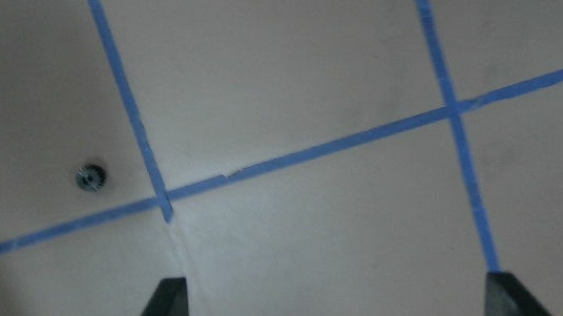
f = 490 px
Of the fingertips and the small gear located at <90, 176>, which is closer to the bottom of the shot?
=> the fingertips
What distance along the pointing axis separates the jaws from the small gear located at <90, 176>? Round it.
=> 24 centimetres
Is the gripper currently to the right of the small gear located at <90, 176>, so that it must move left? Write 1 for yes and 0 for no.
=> 1
